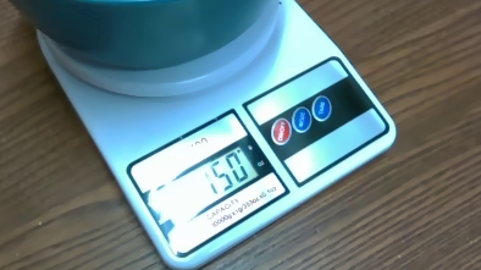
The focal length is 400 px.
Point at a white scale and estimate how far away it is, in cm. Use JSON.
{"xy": [232, 131], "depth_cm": 21.5}
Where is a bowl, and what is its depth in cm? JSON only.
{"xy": [148, 32], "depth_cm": 15.9}
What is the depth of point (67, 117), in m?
0.238
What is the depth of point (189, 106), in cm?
21.7
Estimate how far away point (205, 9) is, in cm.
15.3
